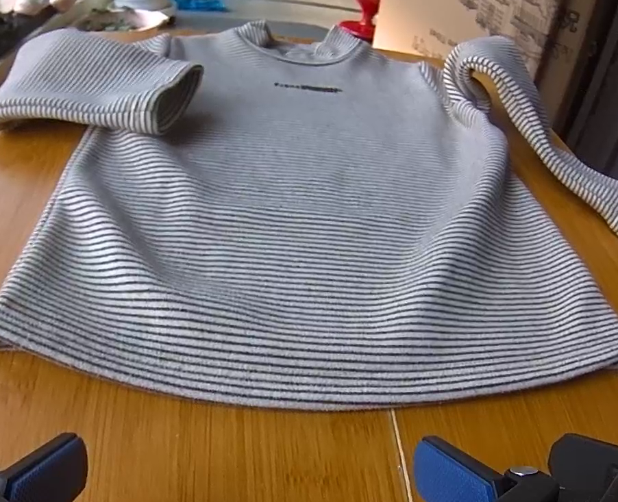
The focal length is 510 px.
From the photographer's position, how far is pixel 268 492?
174 millimetres

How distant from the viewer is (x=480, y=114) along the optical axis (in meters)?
0.40

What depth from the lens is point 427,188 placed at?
33.9 centimetres

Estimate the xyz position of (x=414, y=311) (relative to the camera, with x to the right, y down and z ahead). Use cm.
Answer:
(5.1, 2.8, 24.2)

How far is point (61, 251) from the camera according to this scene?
23.6cm

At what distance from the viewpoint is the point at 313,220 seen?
0.949 feet

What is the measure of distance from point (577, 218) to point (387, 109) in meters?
0.18

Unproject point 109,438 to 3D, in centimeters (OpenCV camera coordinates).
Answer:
(-7.6, 7.1, 17.7)

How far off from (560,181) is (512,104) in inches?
3.41

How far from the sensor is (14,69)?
0.35 metres

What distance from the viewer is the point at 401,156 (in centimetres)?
36.6

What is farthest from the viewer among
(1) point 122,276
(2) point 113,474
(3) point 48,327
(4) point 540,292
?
(4) point 540,292

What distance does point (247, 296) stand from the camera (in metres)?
0.24

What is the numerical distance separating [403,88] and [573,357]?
0.31 m

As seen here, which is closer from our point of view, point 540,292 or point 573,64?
point 540,292

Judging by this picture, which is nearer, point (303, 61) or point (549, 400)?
point (549, 400)

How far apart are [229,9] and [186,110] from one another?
2.35m

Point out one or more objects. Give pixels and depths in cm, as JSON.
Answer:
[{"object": "grey striped long-sleeved shirt", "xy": [287, 225], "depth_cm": 28.3}, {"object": "wooden table", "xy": [233, 479], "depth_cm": 17.5}]
